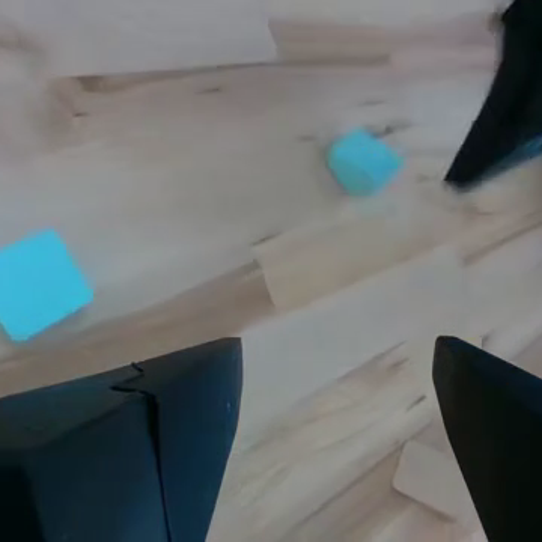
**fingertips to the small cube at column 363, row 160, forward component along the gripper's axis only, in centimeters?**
20.0 centimeters

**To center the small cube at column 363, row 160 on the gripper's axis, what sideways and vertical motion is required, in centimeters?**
right by 3.1 centimeters, up by 2.1 centimeters

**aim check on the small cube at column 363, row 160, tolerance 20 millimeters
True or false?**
false

